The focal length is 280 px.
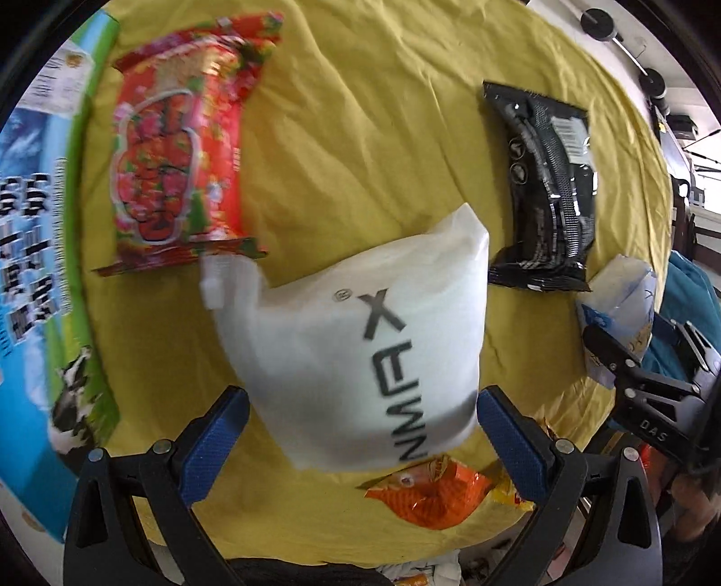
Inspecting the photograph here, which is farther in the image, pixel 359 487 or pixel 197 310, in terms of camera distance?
pixel 359 487

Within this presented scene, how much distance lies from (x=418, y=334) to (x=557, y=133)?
0.418ft

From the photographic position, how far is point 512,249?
4.76 inches

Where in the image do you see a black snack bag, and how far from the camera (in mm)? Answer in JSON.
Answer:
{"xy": [546, 190], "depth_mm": 103}

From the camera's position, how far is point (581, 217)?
0.110 meters

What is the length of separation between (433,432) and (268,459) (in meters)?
0.094

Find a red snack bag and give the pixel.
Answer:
[180, 157]

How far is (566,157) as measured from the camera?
0.326 ft

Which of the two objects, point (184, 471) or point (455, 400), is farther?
point (455, 400)

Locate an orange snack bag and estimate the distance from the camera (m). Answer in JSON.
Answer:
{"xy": [427, 495], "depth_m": 0.151}

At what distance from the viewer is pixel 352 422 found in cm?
9.5

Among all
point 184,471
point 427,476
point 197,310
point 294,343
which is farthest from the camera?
point 427,476

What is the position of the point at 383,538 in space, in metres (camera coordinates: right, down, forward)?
(0.018, 0.212, 0.183)

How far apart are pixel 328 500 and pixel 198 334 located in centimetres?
13.3

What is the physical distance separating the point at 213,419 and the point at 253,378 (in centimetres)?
2.2

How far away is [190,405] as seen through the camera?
0.385 feet

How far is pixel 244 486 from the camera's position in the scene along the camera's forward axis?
0.437 feet

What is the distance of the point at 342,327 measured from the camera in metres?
0.084

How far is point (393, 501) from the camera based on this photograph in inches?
6.03

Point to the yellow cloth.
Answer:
[360,136]

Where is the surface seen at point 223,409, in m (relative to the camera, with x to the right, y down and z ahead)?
(-0.050, 0.038, 0.085)

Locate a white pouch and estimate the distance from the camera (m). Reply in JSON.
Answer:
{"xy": [360, 342], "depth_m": 0.084}
